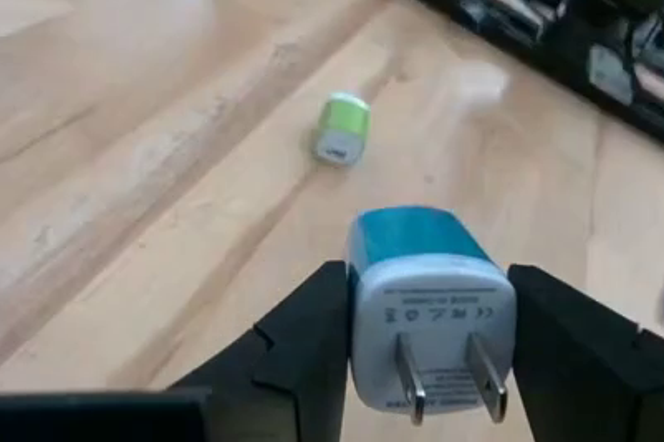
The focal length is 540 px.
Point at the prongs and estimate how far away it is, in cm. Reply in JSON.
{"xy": [484, 373], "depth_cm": 9.1}
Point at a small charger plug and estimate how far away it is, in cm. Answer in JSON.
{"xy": [424, 303], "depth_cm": 9.1}
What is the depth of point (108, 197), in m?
0.25
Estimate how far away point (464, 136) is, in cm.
41.2
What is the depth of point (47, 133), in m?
0.26
